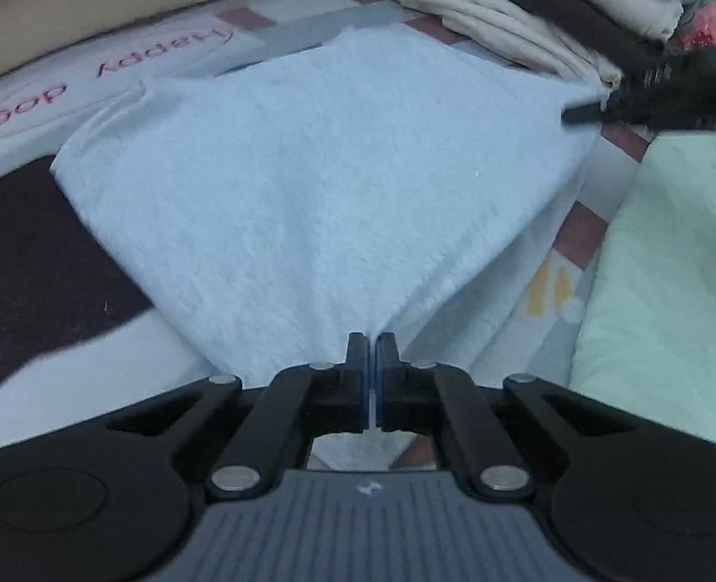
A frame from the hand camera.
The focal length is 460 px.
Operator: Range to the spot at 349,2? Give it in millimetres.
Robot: 498 millimetres
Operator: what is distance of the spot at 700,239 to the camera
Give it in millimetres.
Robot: 307 millimetres
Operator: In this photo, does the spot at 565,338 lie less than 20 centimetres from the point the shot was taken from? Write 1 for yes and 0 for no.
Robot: 0
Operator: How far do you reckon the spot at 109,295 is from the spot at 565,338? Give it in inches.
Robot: 10.1 inches
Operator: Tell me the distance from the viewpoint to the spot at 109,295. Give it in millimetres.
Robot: 218 millimetres
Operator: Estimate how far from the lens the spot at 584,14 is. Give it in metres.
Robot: 0.384 metres
